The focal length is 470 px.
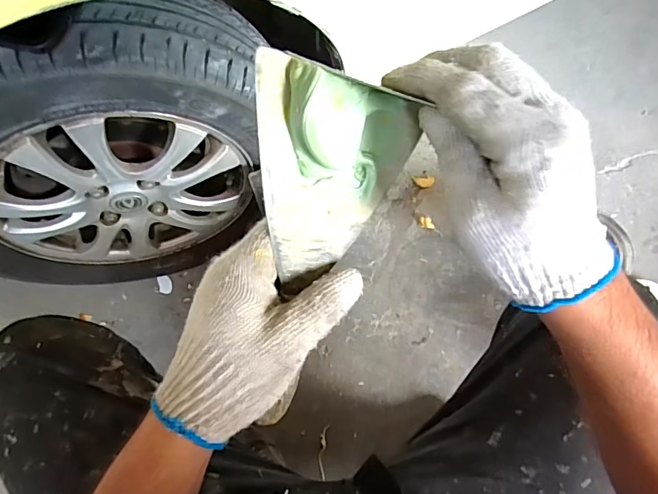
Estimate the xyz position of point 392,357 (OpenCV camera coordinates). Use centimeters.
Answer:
(11.8, 20.5, 87.1)

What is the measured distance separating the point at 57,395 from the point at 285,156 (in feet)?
1.190

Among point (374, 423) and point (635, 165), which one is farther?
point (635, 165)

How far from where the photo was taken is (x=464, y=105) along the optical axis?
20.9 cm

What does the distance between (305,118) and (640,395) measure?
0.720ft

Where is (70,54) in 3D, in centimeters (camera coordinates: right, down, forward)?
(-25.7, -19.1, 46.7)

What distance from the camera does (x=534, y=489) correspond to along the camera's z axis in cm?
42.6

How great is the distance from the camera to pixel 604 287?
0.235 meters

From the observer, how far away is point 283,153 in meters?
0.245

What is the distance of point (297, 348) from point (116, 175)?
50.3cm

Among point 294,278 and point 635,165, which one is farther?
point 635,165

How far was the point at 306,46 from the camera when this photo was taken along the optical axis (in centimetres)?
93.6

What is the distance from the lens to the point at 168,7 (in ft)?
1.758

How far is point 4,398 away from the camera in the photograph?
0.448m

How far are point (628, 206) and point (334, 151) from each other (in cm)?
100.6

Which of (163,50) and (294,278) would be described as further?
(163,50)

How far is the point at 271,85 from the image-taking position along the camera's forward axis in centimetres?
23.0

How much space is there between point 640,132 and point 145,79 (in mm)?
1115

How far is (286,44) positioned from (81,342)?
0.678m

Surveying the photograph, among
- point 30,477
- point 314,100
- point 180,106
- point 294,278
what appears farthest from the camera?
point 180,106

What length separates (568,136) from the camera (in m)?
0.206

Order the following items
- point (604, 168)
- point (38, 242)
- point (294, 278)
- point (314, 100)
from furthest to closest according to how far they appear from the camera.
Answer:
point (604, 168)
point (38, 242)
point (294, 278)
point (314, 100)

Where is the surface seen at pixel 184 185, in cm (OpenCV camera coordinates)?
(-22.0, -9.3, 71.5)
